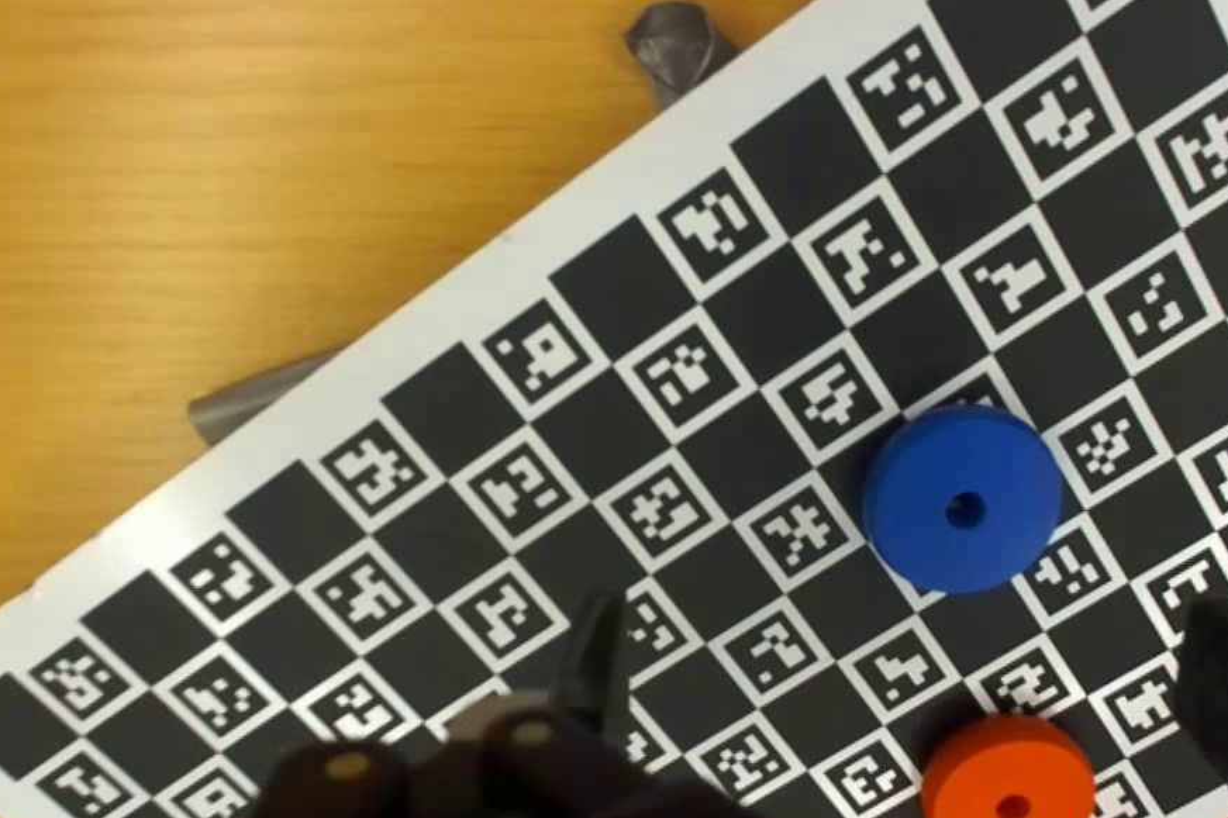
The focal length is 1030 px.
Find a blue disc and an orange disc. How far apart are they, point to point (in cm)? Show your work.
Blue disc: pixel (962, 483), depth ~ 19.6 cm
Orange disc: pixel (1006, 786), depth ~ 22.3 cm
Offset in the image plane ~ 6.7 cm
Depth offset = 22.3 - 19.6 = 2.7 cm
Straight-line distance = sqrt(offset in the image plane**2 + depth offset**2) = sqrt(6.7**2 + 2.7**2) = 7.2 cm
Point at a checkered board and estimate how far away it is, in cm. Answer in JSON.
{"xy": [993, 202], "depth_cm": 18.7}
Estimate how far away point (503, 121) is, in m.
0.20
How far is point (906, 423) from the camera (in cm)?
20.3
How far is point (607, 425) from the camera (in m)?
0.20
